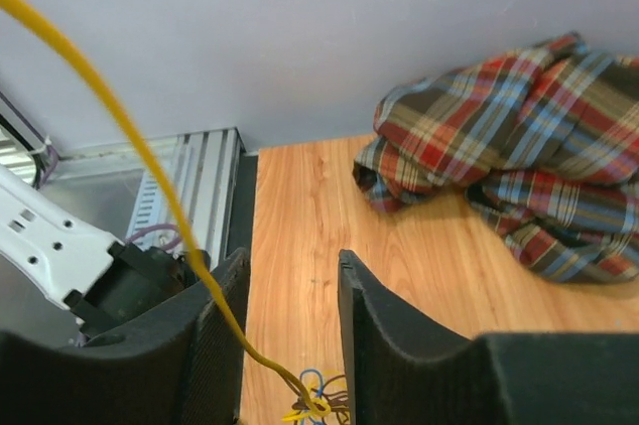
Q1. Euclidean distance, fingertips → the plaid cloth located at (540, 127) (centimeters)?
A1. 36cm

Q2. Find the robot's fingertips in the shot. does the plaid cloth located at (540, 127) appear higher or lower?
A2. higher

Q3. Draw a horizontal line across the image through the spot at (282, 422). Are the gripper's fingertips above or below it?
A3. above

